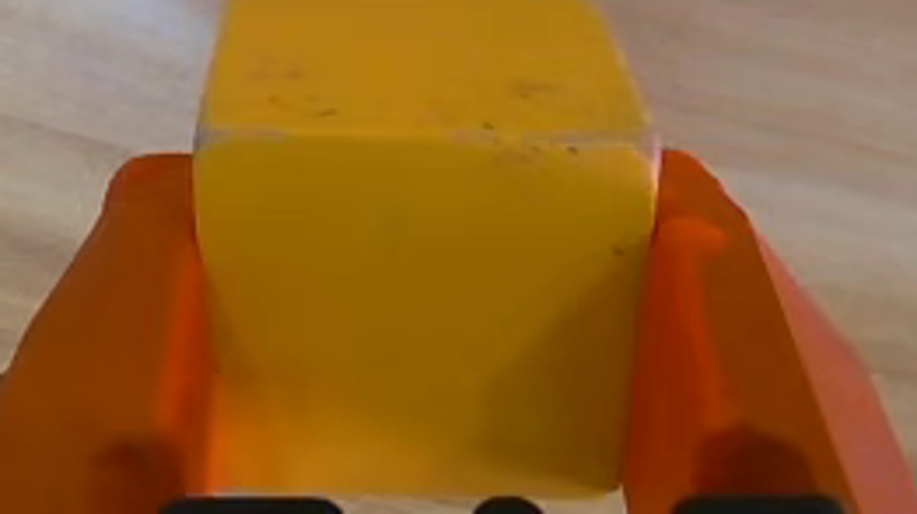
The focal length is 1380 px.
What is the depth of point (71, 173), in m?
0.19
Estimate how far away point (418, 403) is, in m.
0.13
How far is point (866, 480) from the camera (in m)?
0.10
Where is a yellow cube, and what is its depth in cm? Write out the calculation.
Pixel: (428, 148)
Edges: (201, 232), (649, 232)
Size in pixels = 649 - 201 = 448 px
Actual size ≈ 4.0 cm
Depth = focal length * actual size / size in pixels = 1380 * 4.0 / 448 = 12.3 cm
